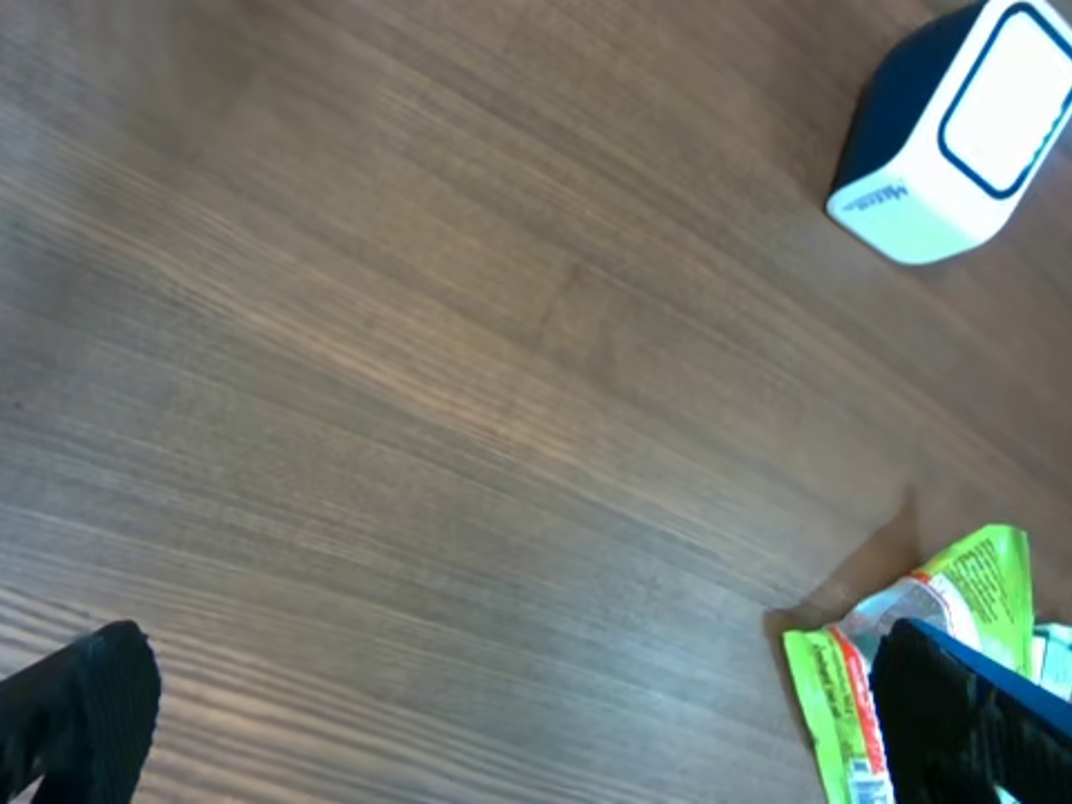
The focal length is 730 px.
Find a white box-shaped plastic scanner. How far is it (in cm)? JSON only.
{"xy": [972, 97], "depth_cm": 37.1}
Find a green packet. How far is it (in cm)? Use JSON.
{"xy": [968, 592], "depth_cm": 41.9}
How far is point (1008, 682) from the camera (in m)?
0.074
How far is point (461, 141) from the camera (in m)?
0.332
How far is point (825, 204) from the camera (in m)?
0.428
